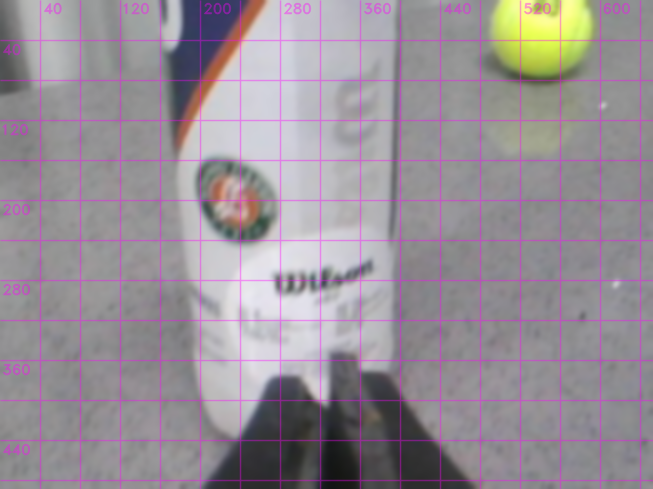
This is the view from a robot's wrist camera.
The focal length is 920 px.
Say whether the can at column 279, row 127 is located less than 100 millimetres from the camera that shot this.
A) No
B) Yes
A)
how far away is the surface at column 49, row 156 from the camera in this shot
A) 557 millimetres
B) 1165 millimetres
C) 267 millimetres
A)
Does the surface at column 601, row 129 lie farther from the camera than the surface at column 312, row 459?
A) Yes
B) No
A)
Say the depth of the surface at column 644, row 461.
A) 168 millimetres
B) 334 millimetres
B)
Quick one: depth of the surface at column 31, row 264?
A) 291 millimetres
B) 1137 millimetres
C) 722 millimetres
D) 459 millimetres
D)
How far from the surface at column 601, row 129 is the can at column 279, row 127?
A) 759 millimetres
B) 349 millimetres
B)
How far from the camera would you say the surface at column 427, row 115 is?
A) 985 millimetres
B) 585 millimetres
B)
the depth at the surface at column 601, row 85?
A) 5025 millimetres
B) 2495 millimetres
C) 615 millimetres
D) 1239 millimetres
C)
